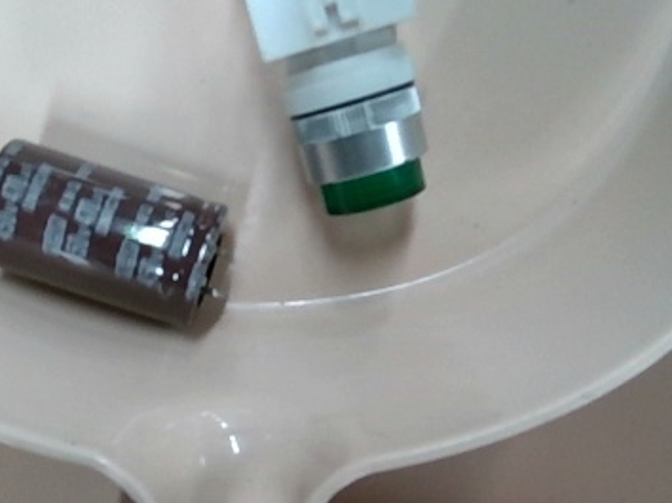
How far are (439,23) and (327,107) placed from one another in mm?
32

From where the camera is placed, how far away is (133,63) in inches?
6.75

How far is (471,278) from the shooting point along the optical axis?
0.177 meters

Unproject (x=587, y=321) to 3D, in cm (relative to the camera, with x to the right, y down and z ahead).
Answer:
(5.1, 1.5, 15.3)

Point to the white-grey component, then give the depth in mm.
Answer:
(323, 35), 166 mm

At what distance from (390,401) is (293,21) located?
0.278ft

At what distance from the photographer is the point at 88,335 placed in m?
0.158

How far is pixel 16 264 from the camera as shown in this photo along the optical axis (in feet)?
0.516

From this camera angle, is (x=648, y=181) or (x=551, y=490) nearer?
(x=648, y=181)

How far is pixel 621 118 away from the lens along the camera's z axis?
176 mm

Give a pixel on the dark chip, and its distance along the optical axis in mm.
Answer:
[101, 232], 161 mm

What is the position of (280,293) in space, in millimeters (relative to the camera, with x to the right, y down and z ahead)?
(-14, 11, 182)

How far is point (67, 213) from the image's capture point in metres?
0.161

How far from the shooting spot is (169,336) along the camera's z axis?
167 mm

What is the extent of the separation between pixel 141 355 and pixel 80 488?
25.4cm

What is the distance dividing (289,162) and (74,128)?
51 millimetres

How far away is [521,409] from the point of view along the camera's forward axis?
0.141m

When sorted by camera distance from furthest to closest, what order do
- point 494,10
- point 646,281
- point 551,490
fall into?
1. point 551,490
2. point 494,10
3. point 646,281

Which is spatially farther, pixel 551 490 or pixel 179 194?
pixel 551 490
